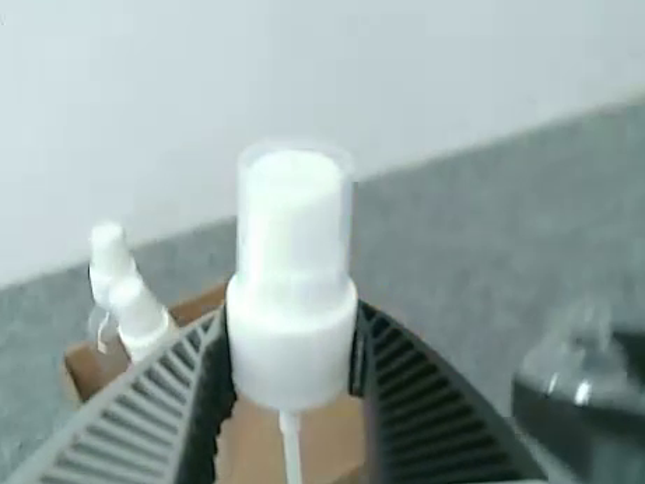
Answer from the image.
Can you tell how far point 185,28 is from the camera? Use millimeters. 447
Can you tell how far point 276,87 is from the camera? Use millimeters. 508
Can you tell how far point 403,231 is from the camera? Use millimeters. 488
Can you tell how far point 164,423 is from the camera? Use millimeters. 92
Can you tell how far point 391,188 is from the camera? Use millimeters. 531
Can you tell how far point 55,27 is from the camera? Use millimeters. 411
